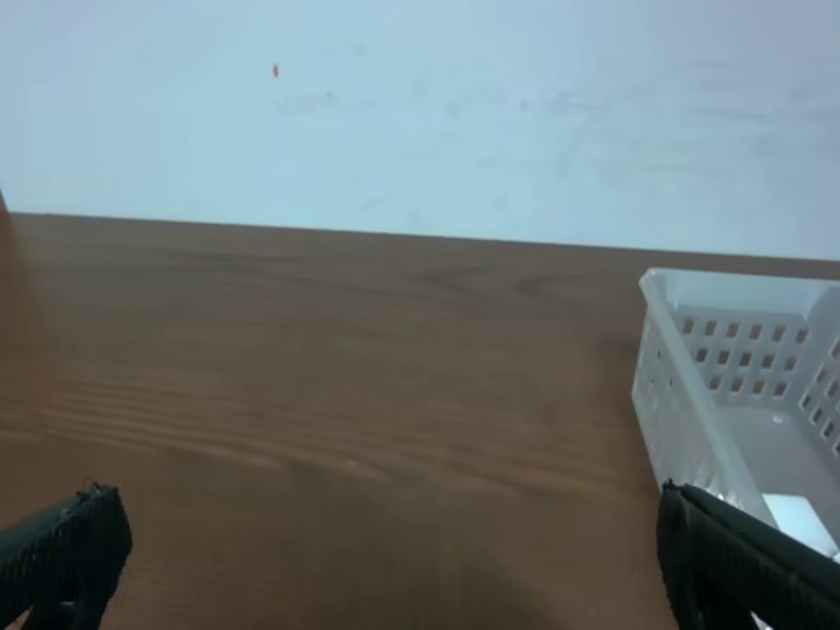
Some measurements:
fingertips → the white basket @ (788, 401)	38.0 centimetres
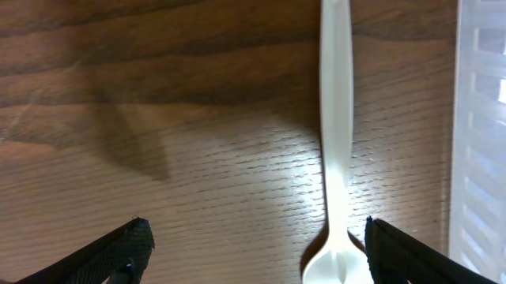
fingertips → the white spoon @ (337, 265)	6.8 centimetres
